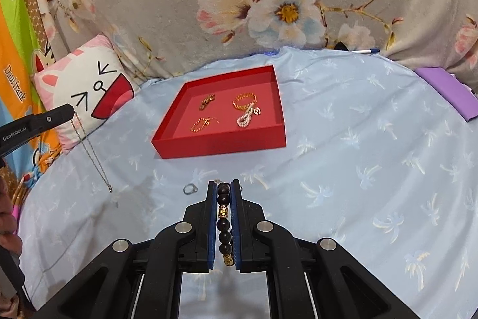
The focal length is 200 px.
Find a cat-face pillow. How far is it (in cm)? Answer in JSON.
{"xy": [92, 91], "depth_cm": 57.1}
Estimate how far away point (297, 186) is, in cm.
26.8
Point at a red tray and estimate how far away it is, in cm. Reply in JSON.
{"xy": [220, 143], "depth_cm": 34.4}
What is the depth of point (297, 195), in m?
0.26
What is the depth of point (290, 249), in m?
0.06
